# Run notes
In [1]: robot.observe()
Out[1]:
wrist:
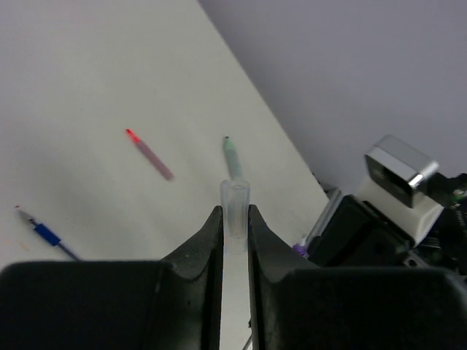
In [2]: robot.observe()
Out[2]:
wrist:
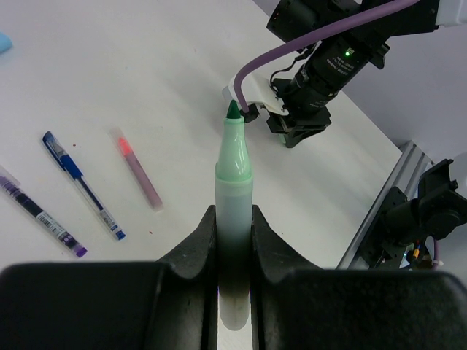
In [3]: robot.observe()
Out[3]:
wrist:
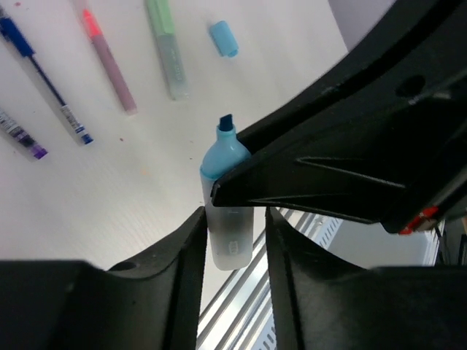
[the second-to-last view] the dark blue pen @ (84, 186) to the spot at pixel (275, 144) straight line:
29.5 centimetres
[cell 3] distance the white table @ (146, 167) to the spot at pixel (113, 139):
4.3 centimetres
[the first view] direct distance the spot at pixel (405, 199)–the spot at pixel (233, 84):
53.4 centimetres
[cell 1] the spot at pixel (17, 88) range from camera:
35.9 centimetres
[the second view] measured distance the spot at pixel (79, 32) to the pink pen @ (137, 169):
24.1 centimetres
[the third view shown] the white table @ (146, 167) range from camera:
30.1 centimetres
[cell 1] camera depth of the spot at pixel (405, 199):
20.2 centimetres
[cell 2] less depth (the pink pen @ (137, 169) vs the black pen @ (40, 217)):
the black pen
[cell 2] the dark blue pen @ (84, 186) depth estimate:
31.1 centimetres
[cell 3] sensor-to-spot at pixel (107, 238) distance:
26.8 centimetres
